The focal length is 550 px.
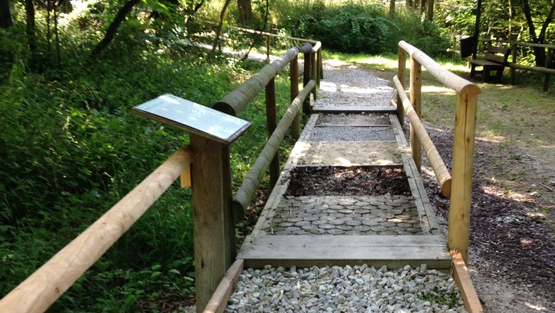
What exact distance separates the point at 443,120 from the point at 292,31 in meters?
13.3

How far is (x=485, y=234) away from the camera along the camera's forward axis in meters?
4.47

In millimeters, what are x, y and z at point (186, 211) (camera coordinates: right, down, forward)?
(-665, 404, 4059)

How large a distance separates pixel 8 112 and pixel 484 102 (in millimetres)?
8709

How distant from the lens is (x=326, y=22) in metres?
21.3

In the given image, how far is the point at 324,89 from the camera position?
11.7 metres

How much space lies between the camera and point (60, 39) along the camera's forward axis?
289 inches

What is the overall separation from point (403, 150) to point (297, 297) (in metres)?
3.38

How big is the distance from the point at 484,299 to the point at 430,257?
48 cm

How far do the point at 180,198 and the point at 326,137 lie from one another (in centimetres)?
321

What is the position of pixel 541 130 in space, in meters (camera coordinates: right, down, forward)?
(3.84, -0.38, 8.06)

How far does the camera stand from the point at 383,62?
17.9 m

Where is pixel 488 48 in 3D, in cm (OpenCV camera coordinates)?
(555, -286, 1457)

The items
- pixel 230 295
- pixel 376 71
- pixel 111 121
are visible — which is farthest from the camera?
pixel 376 71

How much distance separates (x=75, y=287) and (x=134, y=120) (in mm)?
2778

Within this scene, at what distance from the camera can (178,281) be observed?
11.1 ft

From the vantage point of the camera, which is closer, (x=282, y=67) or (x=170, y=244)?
(x=170, y=244)

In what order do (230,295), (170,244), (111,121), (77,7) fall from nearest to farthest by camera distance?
(230,295) < (170,244) < (111,121) < (77,7)

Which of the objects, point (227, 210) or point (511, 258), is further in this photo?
point (511, 258)

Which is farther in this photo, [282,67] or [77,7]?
[77,7]

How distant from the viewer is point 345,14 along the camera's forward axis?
2170 cm

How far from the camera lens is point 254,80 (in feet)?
12.9

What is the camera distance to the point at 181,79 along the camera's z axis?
7750 mm
